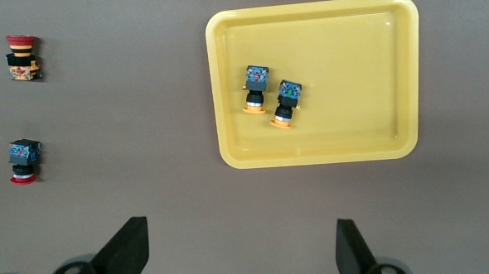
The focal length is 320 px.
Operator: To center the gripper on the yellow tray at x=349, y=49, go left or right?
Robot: Right
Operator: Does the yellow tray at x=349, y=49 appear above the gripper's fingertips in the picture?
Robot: Yes
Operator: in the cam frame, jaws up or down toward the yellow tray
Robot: Up
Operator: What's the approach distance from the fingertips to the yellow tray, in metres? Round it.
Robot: 0.38 meters
